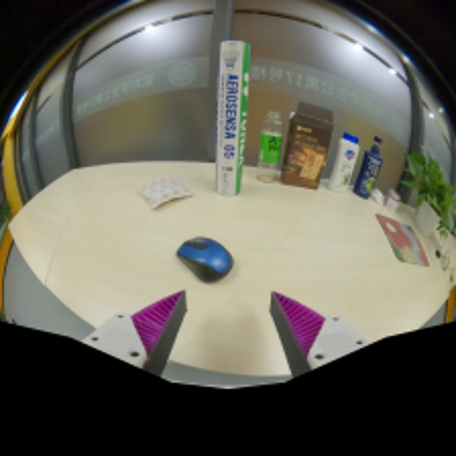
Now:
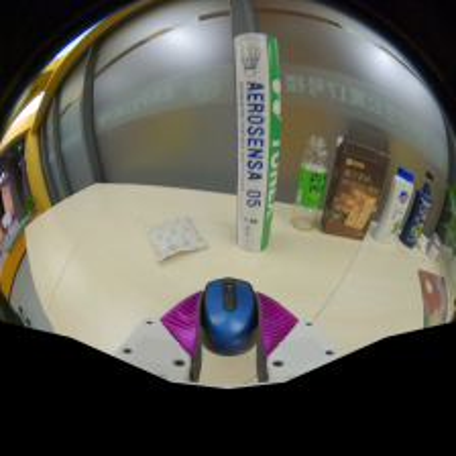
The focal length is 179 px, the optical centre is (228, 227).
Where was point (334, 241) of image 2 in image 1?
[292, 189]
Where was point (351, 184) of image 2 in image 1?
[301, 144]
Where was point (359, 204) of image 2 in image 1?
[310, 159]
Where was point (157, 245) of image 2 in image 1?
[152, 196]
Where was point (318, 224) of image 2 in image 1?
[278, 179]
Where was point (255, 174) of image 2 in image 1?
[230, 133]
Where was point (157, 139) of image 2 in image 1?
[134, 121]
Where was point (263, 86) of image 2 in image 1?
[238, 77]
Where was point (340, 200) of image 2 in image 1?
[294, 156]
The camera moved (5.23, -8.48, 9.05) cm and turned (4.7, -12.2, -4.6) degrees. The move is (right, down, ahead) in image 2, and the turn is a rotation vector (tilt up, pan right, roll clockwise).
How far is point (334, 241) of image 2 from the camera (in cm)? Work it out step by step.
Match in image 1: (292, 189)
Lens distortion: too large to triangulate
Depth by eye ≈ 35.4 cm
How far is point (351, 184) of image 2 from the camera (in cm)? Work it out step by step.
Match in image 1: (301, 144)
Lens distortion: too large to triangulate
Depth by eye ≈ 29.1 cm
